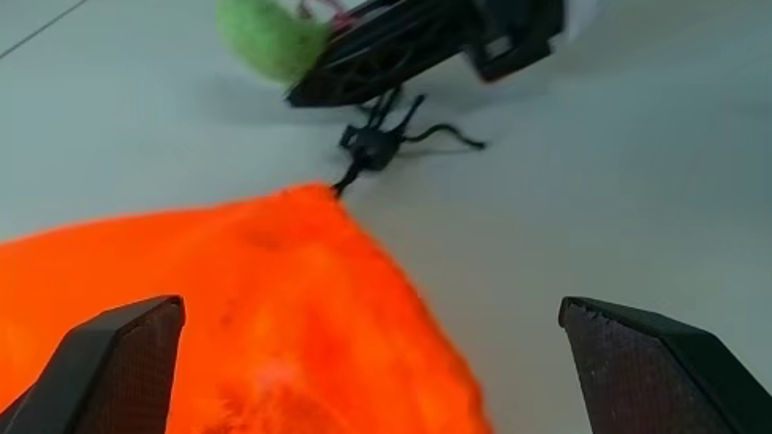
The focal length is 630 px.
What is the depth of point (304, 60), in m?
0.240
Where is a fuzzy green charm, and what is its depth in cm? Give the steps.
Position in the image: (279, 43)
Edge pixels: (217, 12), (315, 60)
Apparent size = √((315 − 217)² + (60 − 12)²) = 109 px
Physical size ≈ 4.0 cm
Distance = focal length × physical size ÷ apparent size = 630 × 4.0 ÷ 109 = 23.1 cm
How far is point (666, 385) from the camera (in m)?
0.075
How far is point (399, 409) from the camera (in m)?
0.143
